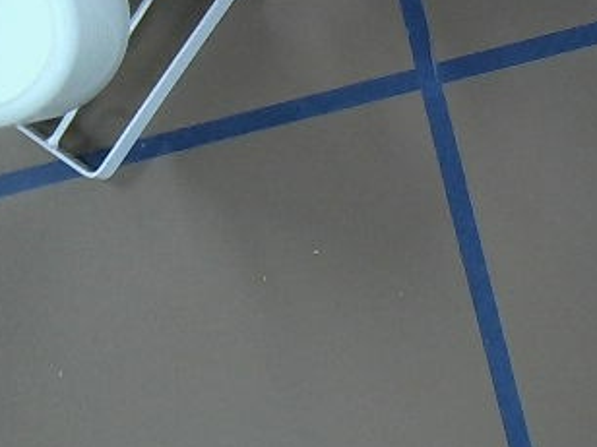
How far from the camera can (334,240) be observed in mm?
409

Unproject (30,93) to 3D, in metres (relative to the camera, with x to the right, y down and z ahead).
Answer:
(-0.075, -0.037, 0.268)

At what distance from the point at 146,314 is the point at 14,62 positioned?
0.588ft

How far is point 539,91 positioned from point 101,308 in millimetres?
221

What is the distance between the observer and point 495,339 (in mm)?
396

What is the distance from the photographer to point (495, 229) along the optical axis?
0.397 m

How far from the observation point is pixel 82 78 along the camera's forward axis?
0.945ft

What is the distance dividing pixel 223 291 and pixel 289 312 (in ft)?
0.103

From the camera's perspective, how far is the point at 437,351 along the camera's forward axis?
0.400m

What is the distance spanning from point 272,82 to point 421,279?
0.112m

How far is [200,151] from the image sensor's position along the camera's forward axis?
0.420m

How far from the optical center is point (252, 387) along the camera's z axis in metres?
0.413

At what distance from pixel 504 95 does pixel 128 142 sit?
170 millimetres

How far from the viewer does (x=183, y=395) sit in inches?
16.46

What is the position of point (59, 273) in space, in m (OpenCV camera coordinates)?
(-0.108, 0.023, 0.429)

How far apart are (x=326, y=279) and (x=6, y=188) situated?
15.2 cm

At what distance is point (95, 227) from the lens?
42.7 cm

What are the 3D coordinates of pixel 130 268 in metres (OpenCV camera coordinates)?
(-0.075, 0.020, 0.424)
